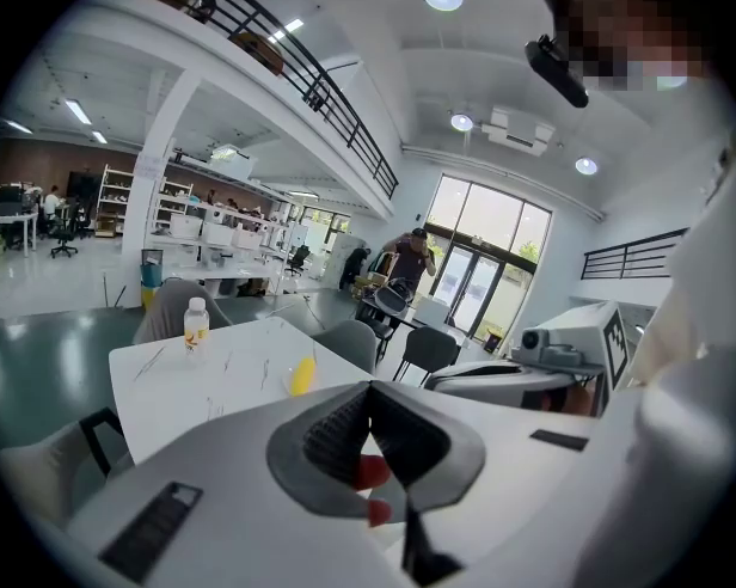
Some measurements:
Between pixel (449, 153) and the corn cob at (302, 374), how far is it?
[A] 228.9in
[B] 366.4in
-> [A] 228.9in
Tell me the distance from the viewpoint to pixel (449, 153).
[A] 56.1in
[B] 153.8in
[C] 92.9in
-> [B] 153.8in
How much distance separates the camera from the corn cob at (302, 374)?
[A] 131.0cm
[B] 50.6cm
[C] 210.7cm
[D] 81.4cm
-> [B] 50.6cm
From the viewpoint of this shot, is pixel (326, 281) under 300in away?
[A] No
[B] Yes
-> [B] Yes
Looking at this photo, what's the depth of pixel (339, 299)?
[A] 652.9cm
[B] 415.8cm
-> [B] 415.8cm
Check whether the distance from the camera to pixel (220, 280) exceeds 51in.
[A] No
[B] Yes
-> [B] Yes
